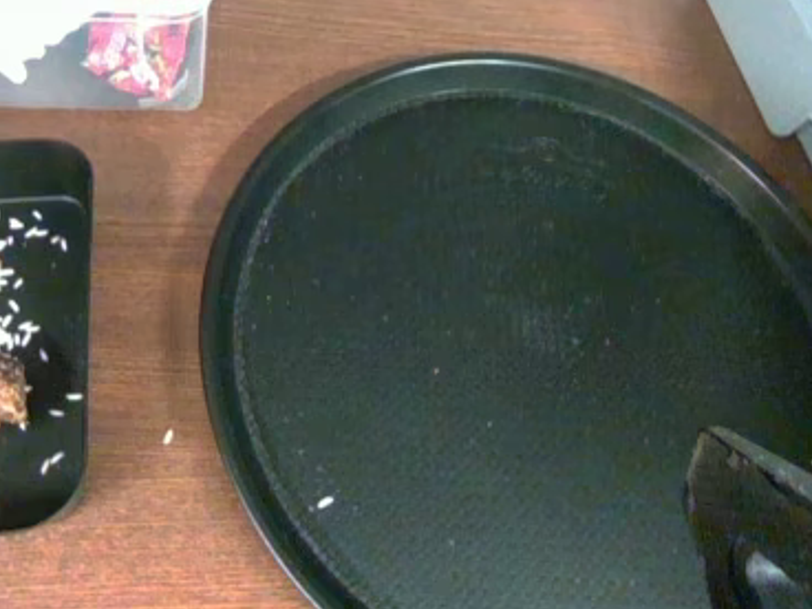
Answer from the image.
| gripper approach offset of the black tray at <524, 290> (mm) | 270 |
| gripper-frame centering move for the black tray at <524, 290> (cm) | 10 right, 14 down |
